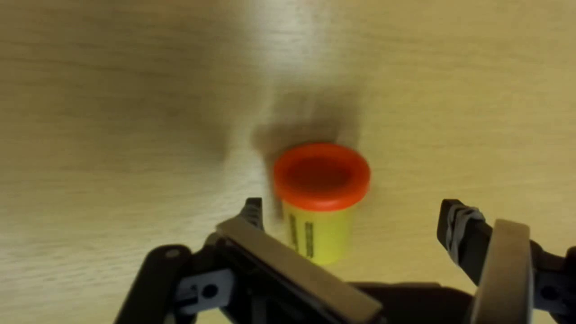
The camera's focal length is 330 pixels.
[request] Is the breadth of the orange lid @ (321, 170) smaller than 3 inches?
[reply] yes
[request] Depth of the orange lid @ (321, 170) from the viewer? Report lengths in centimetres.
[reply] The orange lid @ (321, 170) lies at roughly 17.2 centimetres from the camera.
